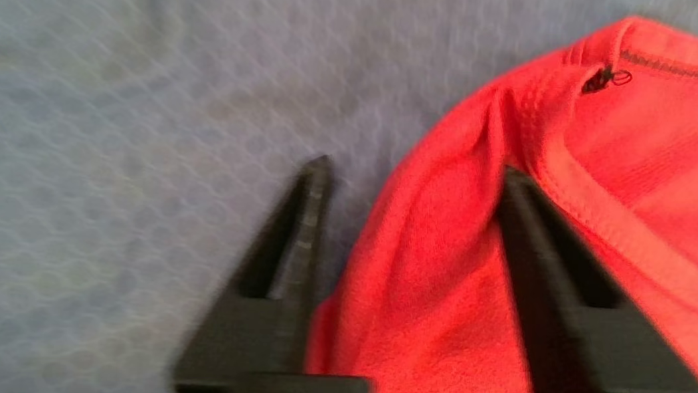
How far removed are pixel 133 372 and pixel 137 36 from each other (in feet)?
0.306

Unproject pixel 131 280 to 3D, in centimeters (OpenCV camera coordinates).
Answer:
(-6.0, 2.3, 12.2)

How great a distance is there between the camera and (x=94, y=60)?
12.4 cm

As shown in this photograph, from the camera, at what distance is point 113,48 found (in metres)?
0.124

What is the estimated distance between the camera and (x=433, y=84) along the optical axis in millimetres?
129

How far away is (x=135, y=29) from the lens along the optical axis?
12.5 cm

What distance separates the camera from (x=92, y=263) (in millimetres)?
121

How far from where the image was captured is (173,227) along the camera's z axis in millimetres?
124

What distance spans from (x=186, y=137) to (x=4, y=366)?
7.5 centimetres

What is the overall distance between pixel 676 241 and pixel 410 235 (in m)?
0.077

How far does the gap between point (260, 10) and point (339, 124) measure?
0.040m

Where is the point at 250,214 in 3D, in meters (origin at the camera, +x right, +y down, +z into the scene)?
(-0.028, 0.005, 0.125)

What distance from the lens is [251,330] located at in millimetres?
67

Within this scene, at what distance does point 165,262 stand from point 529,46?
0.125 metres

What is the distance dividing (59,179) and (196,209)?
36 millimetres

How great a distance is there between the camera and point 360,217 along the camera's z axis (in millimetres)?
128

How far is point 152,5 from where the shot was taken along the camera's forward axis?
12.5 centimetres

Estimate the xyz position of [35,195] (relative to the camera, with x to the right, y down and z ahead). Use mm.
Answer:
(-84, 0, 120)
